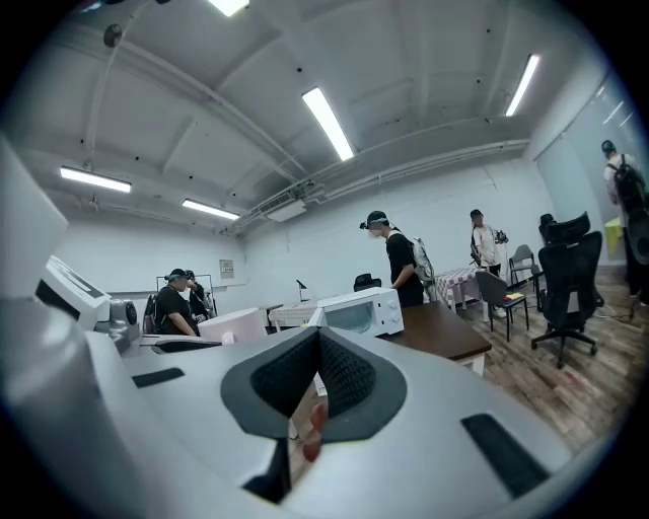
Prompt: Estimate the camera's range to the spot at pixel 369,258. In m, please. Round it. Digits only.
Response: 3.0

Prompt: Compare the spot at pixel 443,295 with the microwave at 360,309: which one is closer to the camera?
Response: microwave at 360,309

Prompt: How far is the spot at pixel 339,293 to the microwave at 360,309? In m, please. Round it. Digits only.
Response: 2.3

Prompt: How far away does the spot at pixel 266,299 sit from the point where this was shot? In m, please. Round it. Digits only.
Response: 4.2

